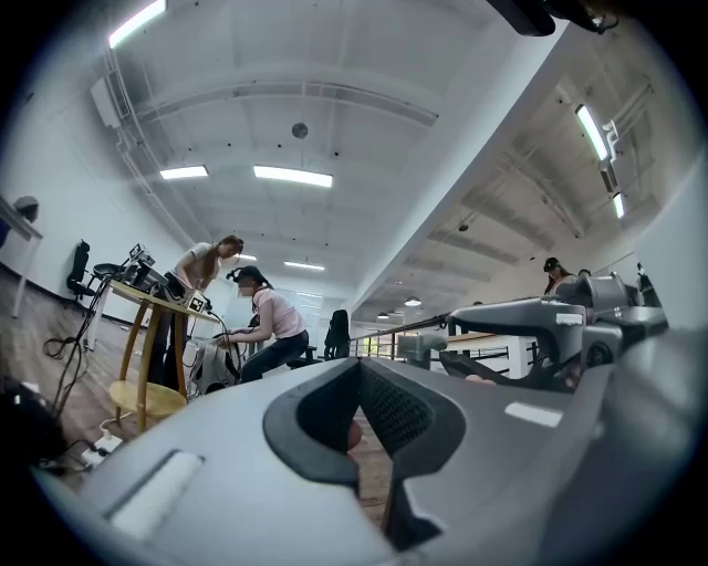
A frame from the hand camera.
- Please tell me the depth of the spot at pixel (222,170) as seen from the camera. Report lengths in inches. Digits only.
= 189.8
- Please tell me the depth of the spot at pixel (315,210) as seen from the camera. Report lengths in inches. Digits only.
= 271.6
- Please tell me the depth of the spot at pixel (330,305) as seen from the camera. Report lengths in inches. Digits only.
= 401.6
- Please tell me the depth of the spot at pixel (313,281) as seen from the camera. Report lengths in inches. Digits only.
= 409.7
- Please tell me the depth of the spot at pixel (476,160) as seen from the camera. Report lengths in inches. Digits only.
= 78.6
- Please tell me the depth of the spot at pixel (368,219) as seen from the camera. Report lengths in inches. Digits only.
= 282.5
